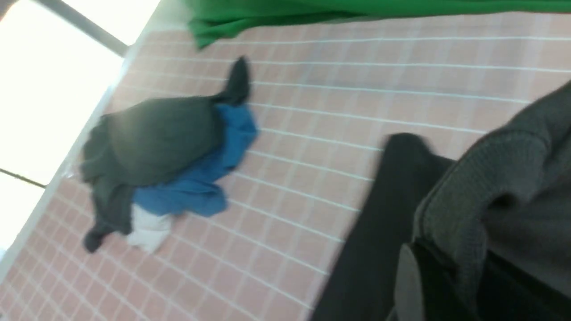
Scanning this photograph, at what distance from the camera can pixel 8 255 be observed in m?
0.838

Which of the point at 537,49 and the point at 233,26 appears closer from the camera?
the point at 537,49

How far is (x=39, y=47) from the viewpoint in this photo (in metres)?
0.803

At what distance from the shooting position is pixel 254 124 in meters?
0.596

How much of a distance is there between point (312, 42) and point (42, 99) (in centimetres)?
58.8

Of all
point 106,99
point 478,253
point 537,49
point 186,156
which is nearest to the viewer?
point 478,253

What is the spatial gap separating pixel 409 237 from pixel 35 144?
0.792 metres

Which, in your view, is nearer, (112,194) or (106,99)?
(112,194)

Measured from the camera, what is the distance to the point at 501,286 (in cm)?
8.9

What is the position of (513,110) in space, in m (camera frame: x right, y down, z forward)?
(0.211, -0.055, 0.389)

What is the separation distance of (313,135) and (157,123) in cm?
22.4

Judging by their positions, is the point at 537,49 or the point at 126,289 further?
the point at 126,289

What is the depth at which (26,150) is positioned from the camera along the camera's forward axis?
0.827 meters

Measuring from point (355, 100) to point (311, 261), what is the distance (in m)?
0.204

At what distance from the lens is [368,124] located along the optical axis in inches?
18.88

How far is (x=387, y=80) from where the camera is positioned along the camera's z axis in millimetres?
487

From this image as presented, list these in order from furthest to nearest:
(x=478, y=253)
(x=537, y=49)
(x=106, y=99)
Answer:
1. (x=106, y=99)
2. (x=537, y=49)
3. (x=478, y=253)

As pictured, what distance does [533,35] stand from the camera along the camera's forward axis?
405 millimetres

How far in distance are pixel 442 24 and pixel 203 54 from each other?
443 millimetres

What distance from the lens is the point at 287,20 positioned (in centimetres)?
64.0

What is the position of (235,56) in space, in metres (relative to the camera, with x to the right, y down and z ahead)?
(-0.098, -0.189, 0.689)

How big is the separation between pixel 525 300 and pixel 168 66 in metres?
0.816

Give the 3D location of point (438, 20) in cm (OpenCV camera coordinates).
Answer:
(17.0, -17.4, 47.7)
